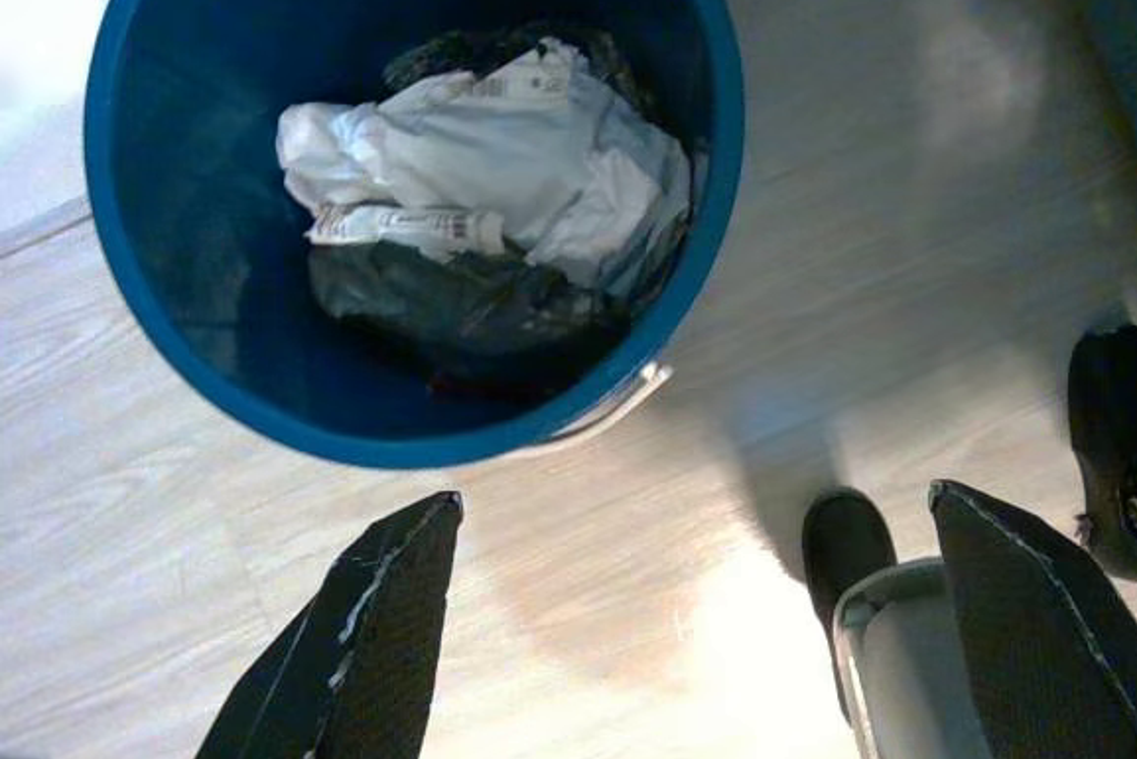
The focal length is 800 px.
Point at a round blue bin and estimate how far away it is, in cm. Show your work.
Pixel: (182, 361)
Endpoints: (87, 193), (737, 193)
Size in pixels = 737 - 87 = 650 px
True size ≈ 30.8 cm
Distance = focal length × true size / size in pixels = 800 × 30.8 / 650 = 37.9 cm
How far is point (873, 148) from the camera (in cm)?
63.2
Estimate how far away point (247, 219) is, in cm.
49.6
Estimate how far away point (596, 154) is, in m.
0.483
